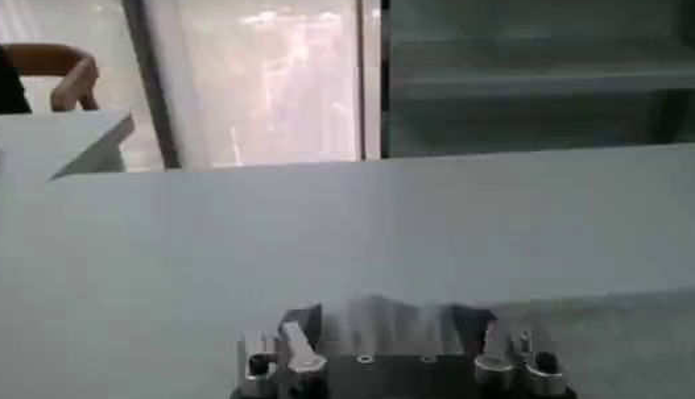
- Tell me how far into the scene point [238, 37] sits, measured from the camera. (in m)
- 1.44m.
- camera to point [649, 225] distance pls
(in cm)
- 29cm.
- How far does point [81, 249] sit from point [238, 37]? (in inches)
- 50in.
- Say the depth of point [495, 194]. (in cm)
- 34cm.
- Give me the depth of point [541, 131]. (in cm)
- 134cm.
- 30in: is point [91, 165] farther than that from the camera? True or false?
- False.
